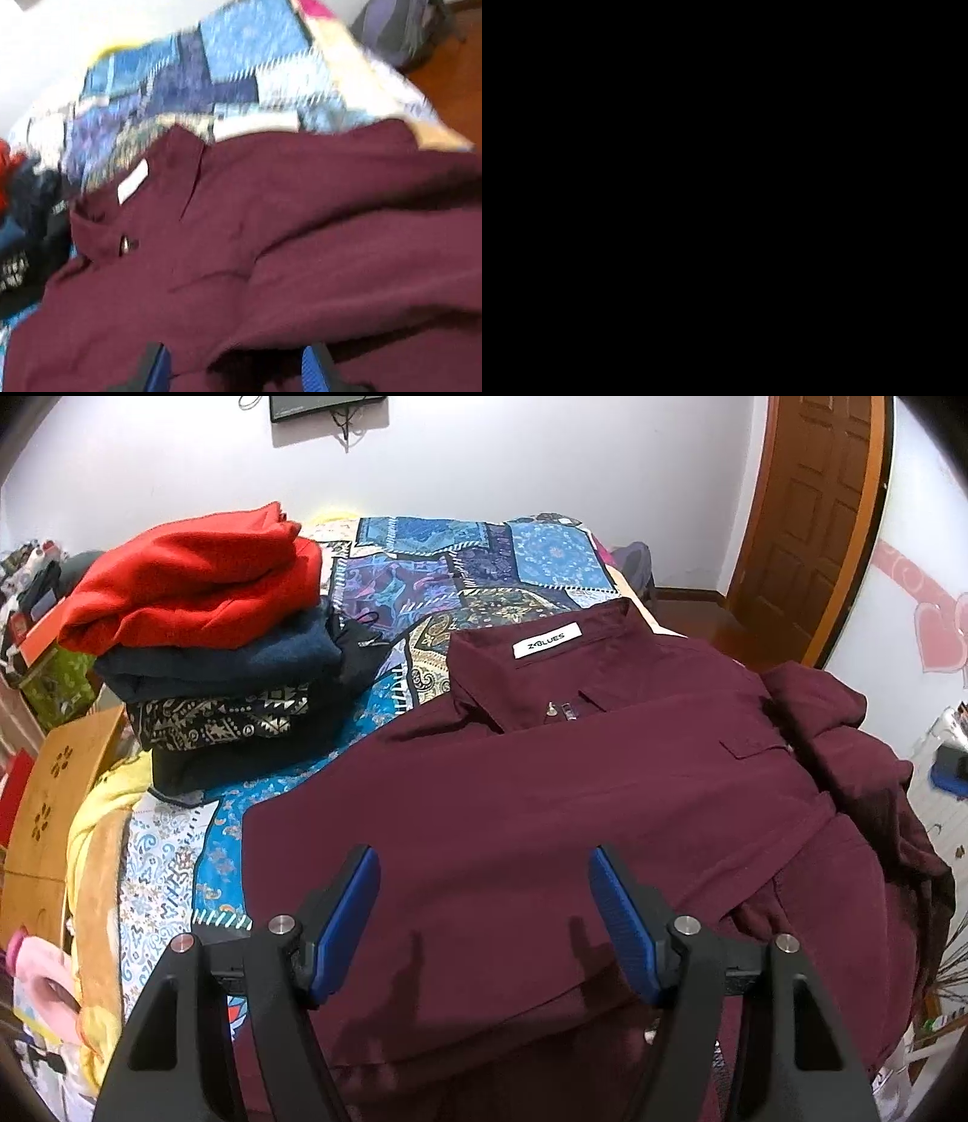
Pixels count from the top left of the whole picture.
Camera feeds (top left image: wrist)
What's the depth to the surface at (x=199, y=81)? It's 68.6 cm away.
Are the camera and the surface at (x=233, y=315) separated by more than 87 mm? Yes
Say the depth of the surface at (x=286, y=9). Somewhere near 71.3 cm.
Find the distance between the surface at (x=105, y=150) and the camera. It's 54.3 cm away.
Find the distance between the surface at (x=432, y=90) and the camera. Close to 117.0 cm.
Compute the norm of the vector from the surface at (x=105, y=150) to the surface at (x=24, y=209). It comes to 15.4 cm.
